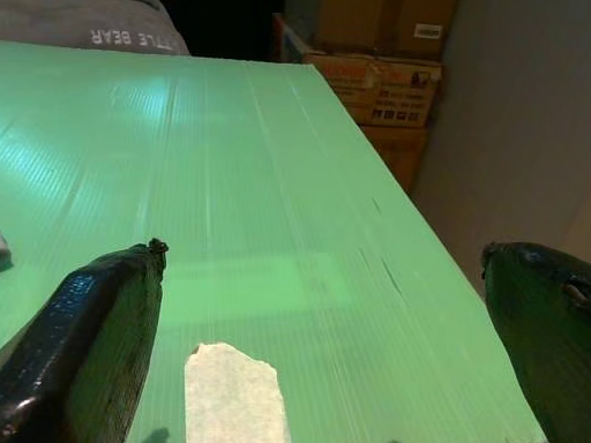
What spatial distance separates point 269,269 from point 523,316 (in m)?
0.14

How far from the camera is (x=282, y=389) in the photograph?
0.17 meters

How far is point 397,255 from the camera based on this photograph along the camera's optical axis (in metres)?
0.25

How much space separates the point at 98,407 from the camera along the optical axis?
0.07 meters

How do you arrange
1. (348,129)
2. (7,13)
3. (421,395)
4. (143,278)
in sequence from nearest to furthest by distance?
1. (143,278)
2. (421,395)
3. (348,129)
4. (7,13)

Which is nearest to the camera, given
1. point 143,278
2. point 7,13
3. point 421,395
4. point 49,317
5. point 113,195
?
point 49,317

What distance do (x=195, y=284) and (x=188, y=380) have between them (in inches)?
2.04

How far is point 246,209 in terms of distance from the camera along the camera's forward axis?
0.860 ft

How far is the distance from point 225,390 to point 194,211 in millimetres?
116

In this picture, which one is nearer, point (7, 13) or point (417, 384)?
point (417, 384)

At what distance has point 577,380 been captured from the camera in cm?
7.2

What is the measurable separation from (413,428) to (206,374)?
0.242 feet

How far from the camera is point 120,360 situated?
7.5 centimetres

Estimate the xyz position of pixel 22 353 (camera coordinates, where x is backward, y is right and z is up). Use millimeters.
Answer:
(-61, -36, -17)

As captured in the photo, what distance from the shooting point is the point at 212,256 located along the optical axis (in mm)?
224

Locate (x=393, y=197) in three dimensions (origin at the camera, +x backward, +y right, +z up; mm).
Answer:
(-299, 63, 16)

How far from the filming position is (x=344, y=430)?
0.512ft

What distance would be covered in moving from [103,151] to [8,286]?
13.2cm

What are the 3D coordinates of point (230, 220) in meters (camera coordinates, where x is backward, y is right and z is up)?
(-0.250, -0.035, 0.001)

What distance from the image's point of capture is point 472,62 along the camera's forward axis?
880 millimetres

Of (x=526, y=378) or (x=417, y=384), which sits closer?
(x=526, y=378)

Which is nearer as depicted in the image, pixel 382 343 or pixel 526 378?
pixel 526 378

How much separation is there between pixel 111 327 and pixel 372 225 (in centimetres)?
21.0
